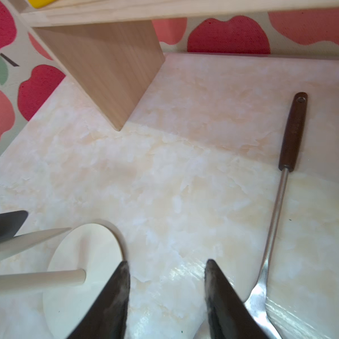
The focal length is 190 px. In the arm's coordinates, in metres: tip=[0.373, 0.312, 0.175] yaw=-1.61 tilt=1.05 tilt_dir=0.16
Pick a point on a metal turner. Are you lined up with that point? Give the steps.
Metal turner: pixel (292, 132)
Going straight down, the gripper lands at: (209, 282)
Error right in the image ≈ 0.130 m
Error up in the image ≈ 0.160 m
Image right, in the arm's axes = (cos(yaw), sin(yaw)) = (cos(-1.61), sin(-1.61)) = (-0.039, -0.999)
Image up, in the arm's axes = (-sin(yaw), cos(yaw)) = (0.999, -0.039)
Move = error right · image right + error up · image up = 0.130 · (-0.039, -0.999) + 0.160 · (0.999, -0.039) = (0.155, -0.136) m
Goal = tip + move = (0.373, 0.312) + (0.155, -0.136) = (0.528, 0.176) m
Distance to move = √(0.155² + (-0.136)²) = 0.206 m
Lined up (within 0.02 m)? 0.206 ≥ 0.02, so no
